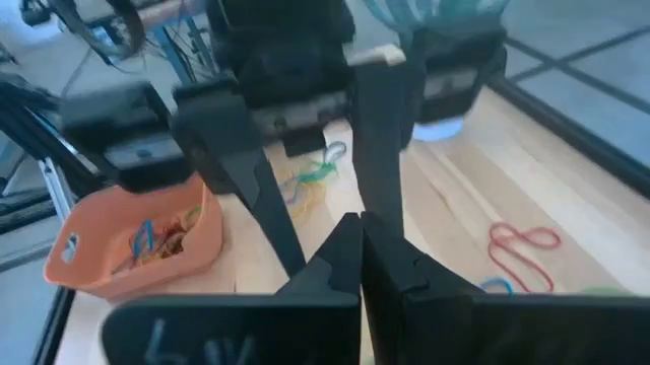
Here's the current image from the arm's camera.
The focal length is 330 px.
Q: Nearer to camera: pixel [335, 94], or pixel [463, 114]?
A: Pixel [335, 94].
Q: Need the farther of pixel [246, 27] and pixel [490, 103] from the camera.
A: Pixel [490, 103].
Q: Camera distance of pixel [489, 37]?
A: 14 cm.
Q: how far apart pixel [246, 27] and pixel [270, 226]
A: 8 cm.
